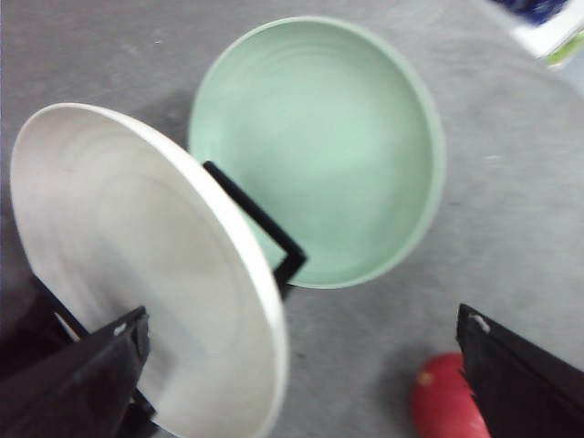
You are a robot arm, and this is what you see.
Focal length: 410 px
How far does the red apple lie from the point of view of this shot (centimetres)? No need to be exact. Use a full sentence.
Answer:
The distance from the camera to the red apple is 30 cm.
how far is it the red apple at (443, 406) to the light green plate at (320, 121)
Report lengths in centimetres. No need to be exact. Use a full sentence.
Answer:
The red apple at (443, 406) and the light green plate at (320, 121) sit about 23 cm from each other.
